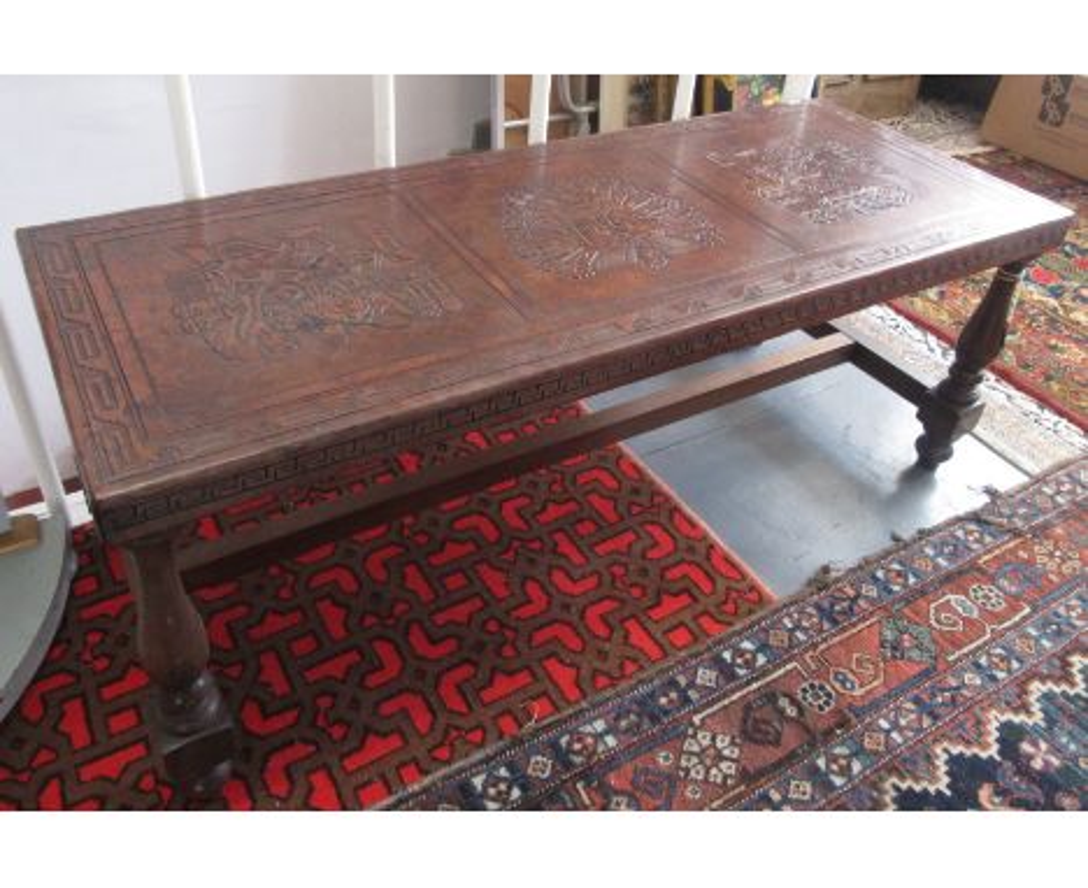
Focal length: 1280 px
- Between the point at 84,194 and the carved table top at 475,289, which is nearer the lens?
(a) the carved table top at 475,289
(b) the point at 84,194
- (a)
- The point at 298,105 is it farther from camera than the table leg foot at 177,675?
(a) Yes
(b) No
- (a)
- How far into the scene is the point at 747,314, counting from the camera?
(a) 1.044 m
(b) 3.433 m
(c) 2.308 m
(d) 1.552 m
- (d)
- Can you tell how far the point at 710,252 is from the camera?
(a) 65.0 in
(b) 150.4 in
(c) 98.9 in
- (a)
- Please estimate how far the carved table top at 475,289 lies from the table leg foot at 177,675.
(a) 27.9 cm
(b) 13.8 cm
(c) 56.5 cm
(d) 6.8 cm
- (c)
